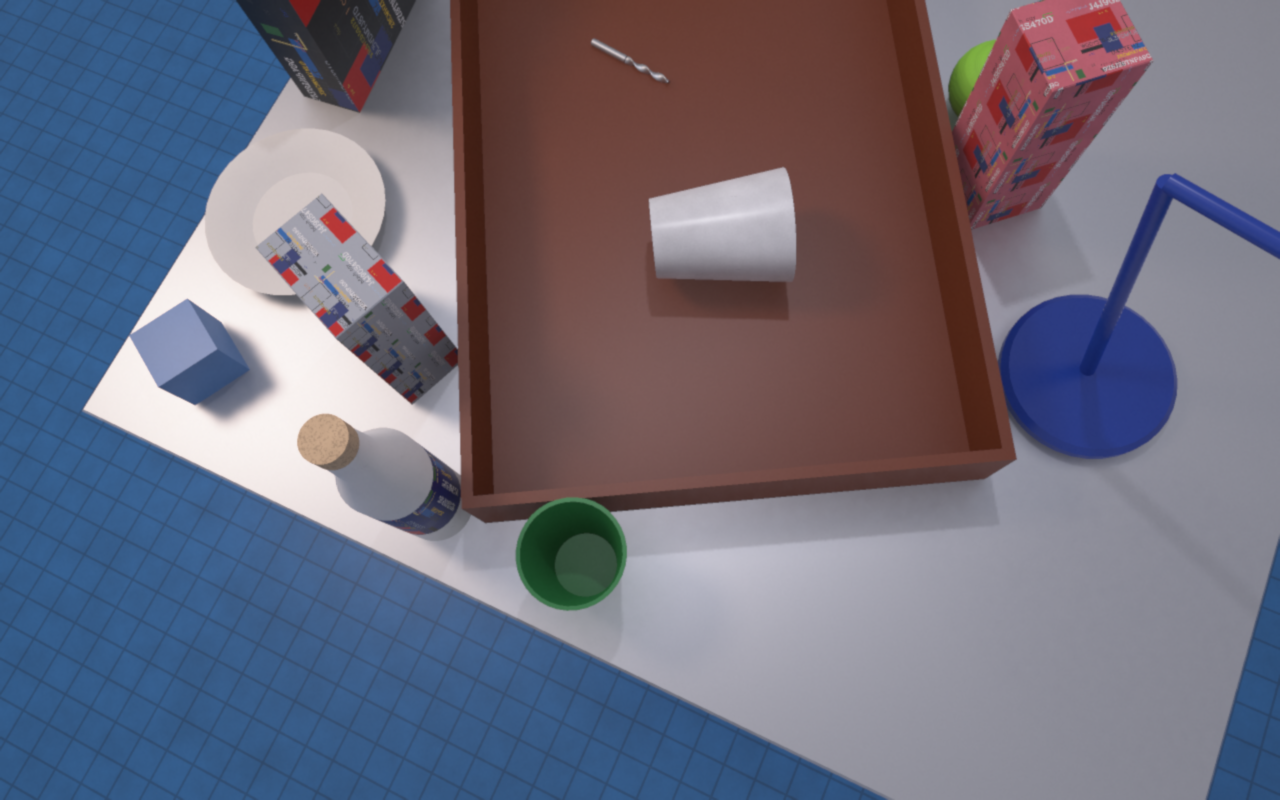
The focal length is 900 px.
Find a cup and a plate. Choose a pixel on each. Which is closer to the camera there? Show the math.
Cup: at (727, 230), depth ≈ 69.0 cm
Plate: at (282, 192), depth ≈ 81.7 cm
Comparison: 69.0 < 81.7
Closer: cup
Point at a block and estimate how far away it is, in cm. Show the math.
Position in the image: (189, 352)
Opposite edges: (163, 313), (213, 392)
Span in the image = √((213 − 163)² + (392 − 313)²) = 93 px
True span ≈ 7.5 cm
Distance from the camera = focal length × true span / span in the image = 900 × 7.5 / 93 = 72.6 cm
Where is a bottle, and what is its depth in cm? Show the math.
Position in the image: (386, 476)
Opposite edges: (366, 515), (402, 432)
Span in the image = √((402 − 366)² + (515 − 432)²) = 90 px
True span ≈ 5.9 cm
Distance from the camera = focal length × true span / span in the image = 900 × 5.9 / 90 = 59.0 cm
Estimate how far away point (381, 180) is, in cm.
79.5
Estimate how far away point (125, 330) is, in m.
1.694
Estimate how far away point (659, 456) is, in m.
0.728
